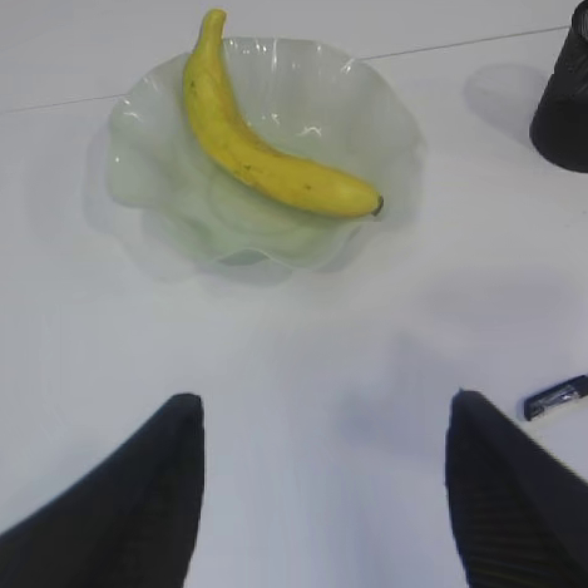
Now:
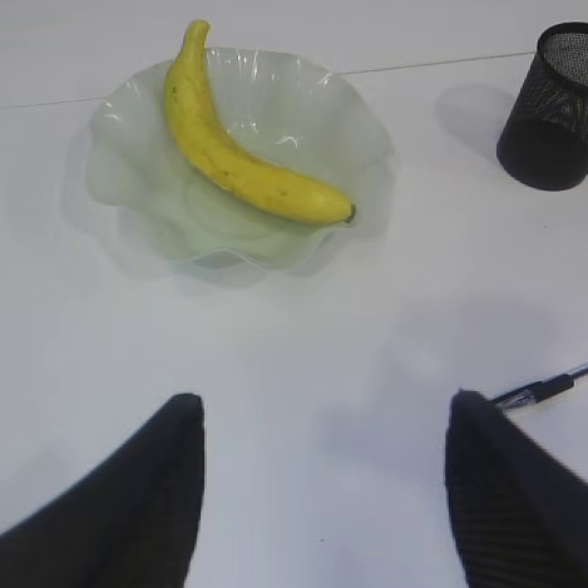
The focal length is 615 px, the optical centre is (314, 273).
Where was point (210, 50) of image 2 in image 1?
[227, 41]
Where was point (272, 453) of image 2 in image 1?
[304, 456]
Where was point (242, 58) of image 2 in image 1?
[261, 47]
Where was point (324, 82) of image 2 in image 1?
[346, 68]
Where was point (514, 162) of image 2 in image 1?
[549, 144]
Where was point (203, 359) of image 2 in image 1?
[231, 360]
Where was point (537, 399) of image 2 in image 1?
[581, 394]
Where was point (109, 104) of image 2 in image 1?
[128, 102]
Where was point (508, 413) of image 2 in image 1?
[550, 410]
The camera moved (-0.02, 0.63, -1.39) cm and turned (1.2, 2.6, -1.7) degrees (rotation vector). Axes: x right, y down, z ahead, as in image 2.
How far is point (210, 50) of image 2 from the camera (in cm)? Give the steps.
Match in image 1: (227, 41)
Lens distortion: small
Without the rotation = (227, 41) rotated by (-1.2, -2.6, 1.7) degrees = (206, 51)
Parallax in x = 206 - 210 = -4 px, too small to triangulate
Depth ≈ 49.2 cm
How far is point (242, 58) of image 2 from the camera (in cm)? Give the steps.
Match in image 1: (261, 47)
Lens distortion: small
Without the rotation = (261, 47) rotated by (-1.2, -2.6, 1.7) degrees = (240, 59)
Parallax in x = 240 - 242 = -2 px, too small to triangulate
Depth ≈ 49.9 cm
